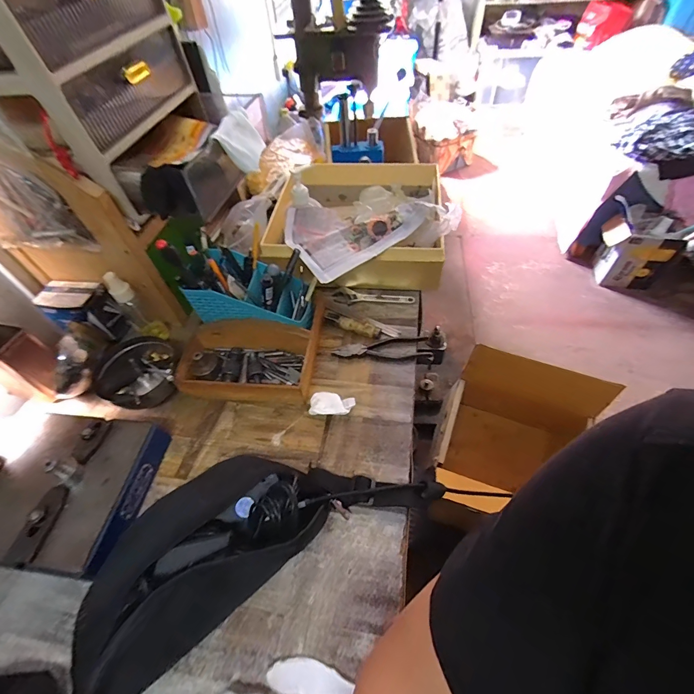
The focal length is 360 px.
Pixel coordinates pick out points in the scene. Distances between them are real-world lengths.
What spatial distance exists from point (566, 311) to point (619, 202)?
0.48 metres

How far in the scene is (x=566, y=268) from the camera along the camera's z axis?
174.8 centimetres

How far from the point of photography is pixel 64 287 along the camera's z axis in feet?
1.85

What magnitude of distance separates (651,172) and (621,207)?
15.4 centimetres

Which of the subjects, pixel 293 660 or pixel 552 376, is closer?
pixel 293 660

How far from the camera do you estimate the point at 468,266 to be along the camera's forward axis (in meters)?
1.76

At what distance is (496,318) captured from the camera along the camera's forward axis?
1577mm

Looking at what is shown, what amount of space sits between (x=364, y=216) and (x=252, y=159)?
254 millimetres

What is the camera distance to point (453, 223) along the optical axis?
577mm

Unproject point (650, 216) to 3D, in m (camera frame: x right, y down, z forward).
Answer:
(1.271, -0.547, 1.496)

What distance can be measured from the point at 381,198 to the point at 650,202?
1430mm

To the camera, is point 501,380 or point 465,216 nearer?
point 501,380

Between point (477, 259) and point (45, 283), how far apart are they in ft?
5.60

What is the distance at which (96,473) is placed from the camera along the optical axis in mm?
436

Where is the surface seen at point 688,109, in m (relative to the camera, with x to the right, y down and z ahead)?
(1.472, -1.023, 1.540)

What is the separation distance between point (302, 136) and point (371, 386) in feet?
4.29

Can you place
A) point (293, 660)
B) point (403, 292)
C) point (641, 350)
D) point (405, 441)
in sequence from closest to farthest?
point (293, 660) < point (405, 441) < point (403, 292) < point (641, 350)

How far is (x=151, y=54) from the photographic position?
557 mm

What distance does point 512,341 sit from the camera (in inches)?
59.95

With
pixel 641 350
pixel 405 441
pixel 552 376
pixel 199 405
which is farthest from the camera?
pixel 641 350

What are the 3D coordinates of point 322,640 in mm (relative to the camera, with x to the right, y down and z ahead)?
(-25, 297, 361)

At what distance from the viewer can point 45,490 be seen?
1.372ft

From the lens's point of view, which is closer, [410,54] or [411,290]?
[411,290]
